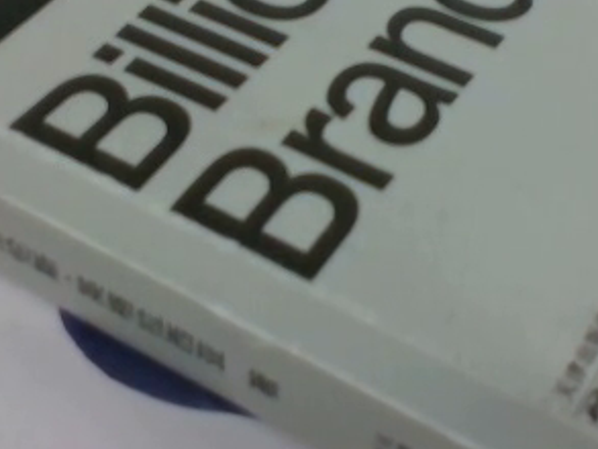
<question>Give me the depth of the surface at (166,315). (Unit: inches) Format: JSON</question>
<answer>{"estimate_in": 6.4}</answer>
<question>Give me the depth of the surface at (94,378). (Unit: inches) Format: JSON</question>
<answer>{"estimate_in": 6.7}</answer>
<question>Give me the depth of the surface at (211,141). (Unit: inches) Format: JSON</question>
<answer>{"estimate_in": 6.8}</answer>
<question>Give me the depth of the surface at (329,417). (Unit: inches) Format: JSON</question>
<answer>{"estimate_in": 6.1}</answer>
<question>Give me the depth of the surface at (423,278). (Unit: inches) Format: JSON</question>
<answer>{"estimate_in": 6.2}</answer>
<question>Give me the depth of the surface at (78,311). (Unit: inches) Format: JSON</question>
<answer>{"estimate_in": 6.9}</answer>
